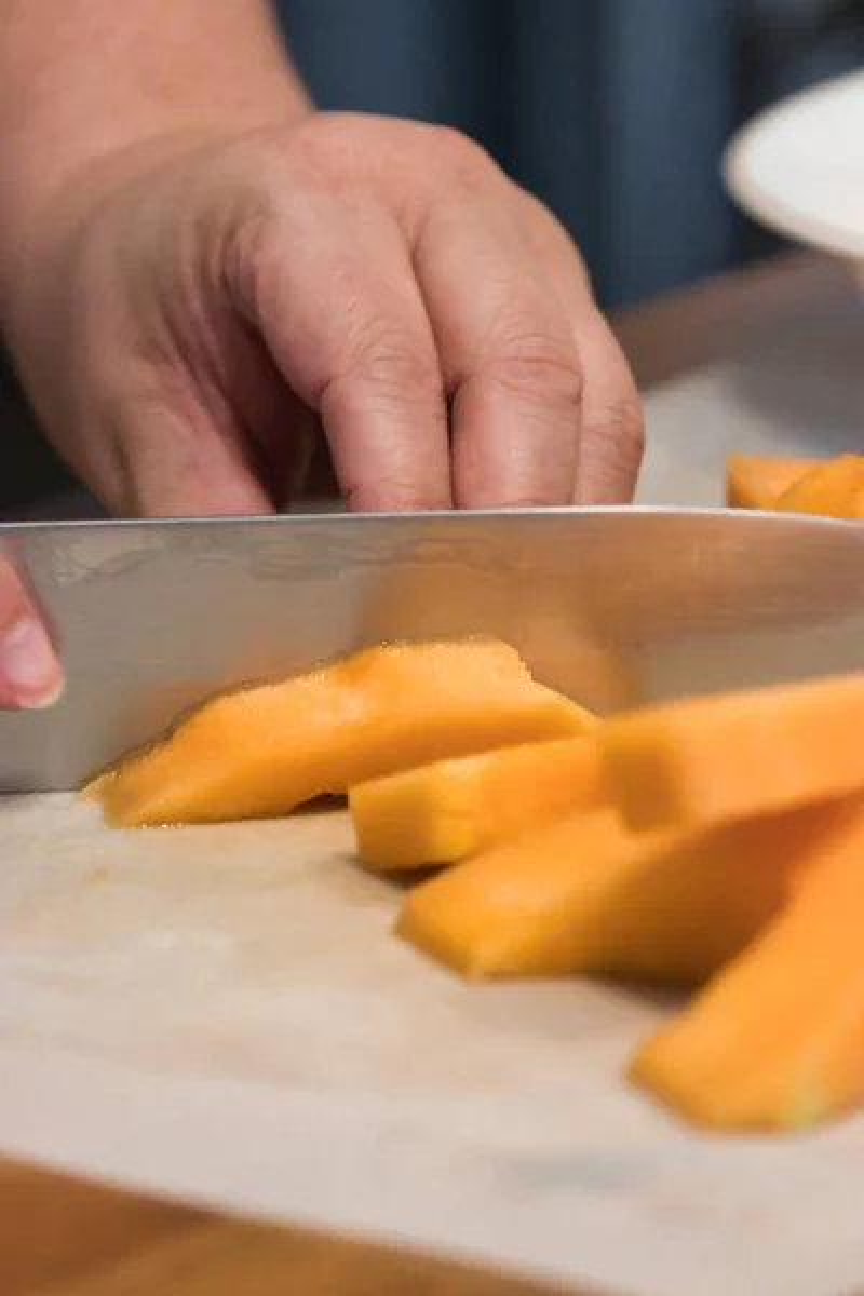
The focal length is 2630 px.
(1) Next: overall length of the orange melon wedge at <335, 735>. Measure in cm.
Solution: About 7.6 cm
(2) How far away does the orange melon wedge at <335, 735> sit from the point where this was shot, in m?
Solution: About 0.410 m
